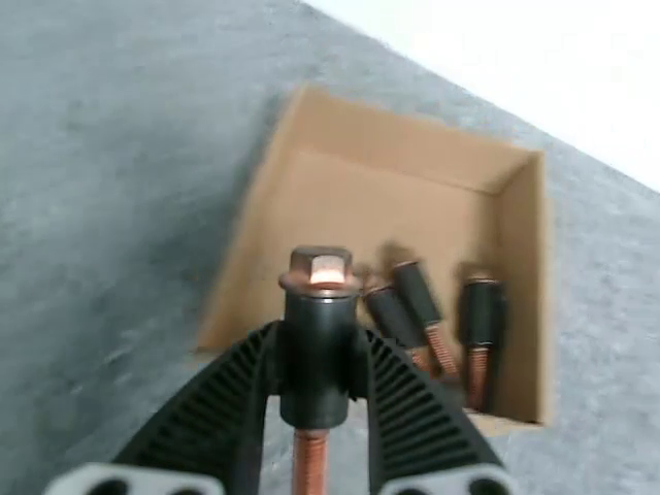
[request] What's the range from the camera to the copper-coloured bolt @ (321, 270)?
(a) 1.3 inches (b) 2.4 inches (c) 7.7 inches (d) 4.3 inches
[reply] d
[request] Depth of the spot at pixel (35, 96) from the viewer?
(a) 5.8 inches (b) 11.6 inches
[reply] b
[request] Need depth of the spot at pixel (124, 205) from the camera.
(a) 16.8 inches (b) 4.2 inches (c) 6.6 inches (d) 10.6 inches
[reply] d
[request] Has the spot at pixel (600, 276) got more than 30 inches of space between it and the camera?
(a) No (b) Yes
[reply] a
[request] Find the distance between the black cylindrical sleeve @ (311, 310) and the camera.
(a) 4.3 inches (b) 2.7 inches
[reply] a
[request] Estimate the true distance between the copper-coloured bolt @ (321, 270) and the black cylindrical sleeve @ (311, 310).
[reply] 0.4 inches
[request] Depth order question: does the spot at pixel (531, 348) come after the spot at pixel (565, 302) going away from the camera?
(a) No (b) Yes
[reply] a
[request] Tell me the distance from the viewpoint to the spot at pixel (23, 59).
(a) 26.3 inches (b) 12.0 inches
[reply] b
